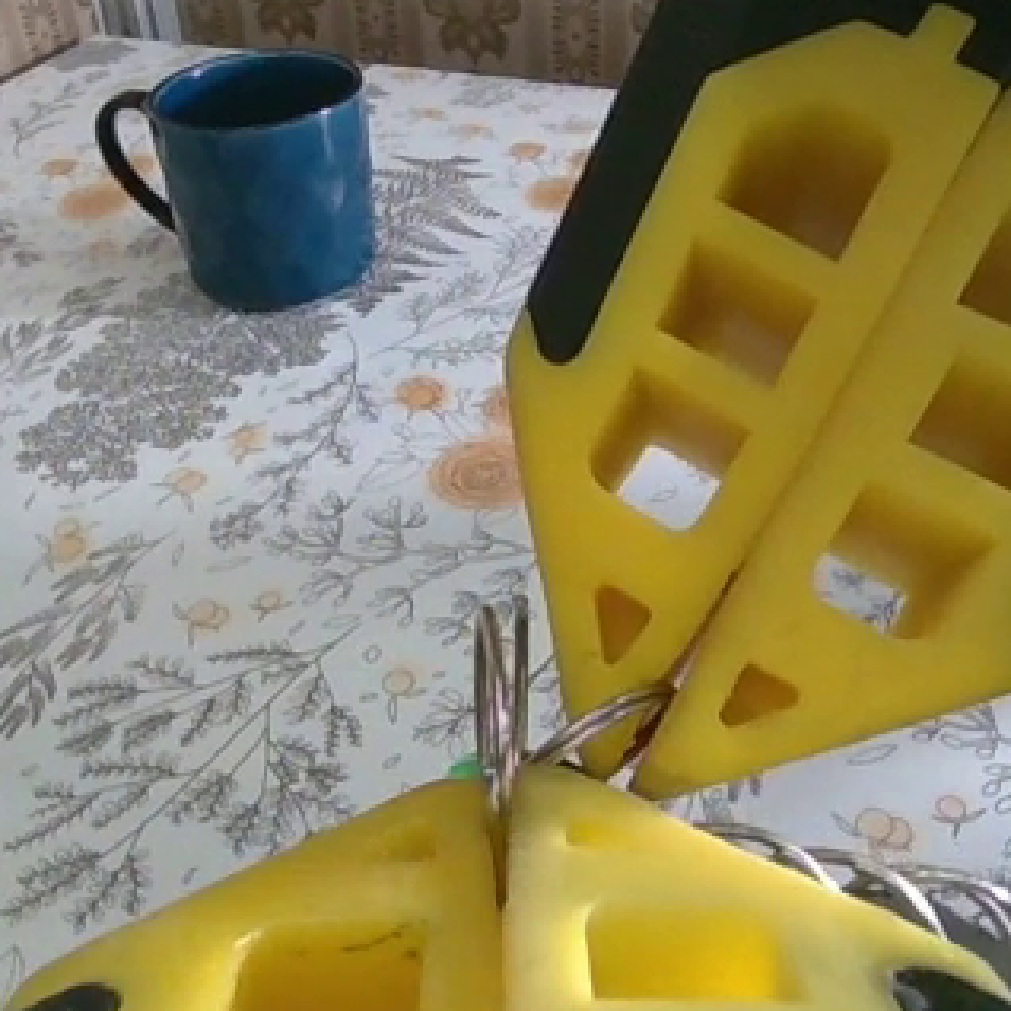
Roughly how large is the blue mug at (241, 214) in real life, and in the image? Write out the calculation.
Real span ~ 11.3 cm
Edge pixels: (223, 58), (253, 310)
Apparent span = sqrt((253 - 223)**2 + (310 - 58)**2) = 254 px
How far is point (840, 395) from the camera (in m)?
0.095
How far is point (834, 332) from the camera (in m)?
0.094
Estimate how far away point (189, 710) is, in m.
0.349
